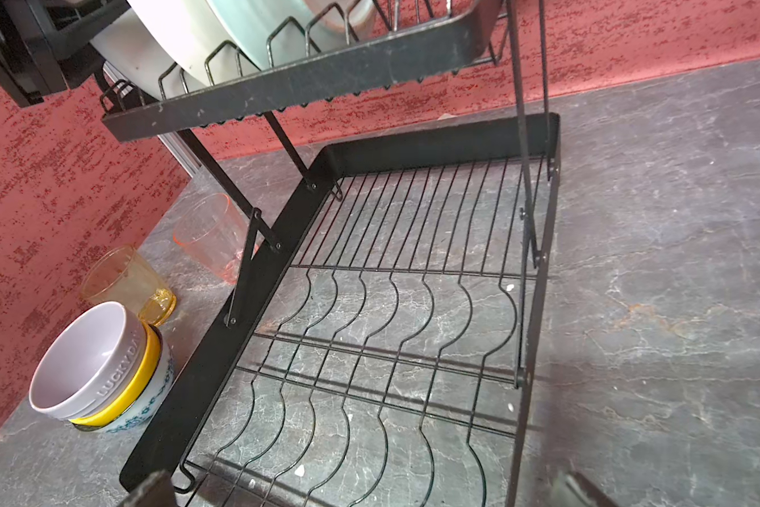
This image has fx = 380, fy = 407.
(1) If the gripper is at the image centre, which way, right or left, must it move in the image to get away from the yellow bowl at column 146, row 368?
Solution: Right
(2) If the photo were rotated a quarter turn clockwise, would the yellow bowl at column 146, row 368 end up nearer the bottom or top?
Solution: Top
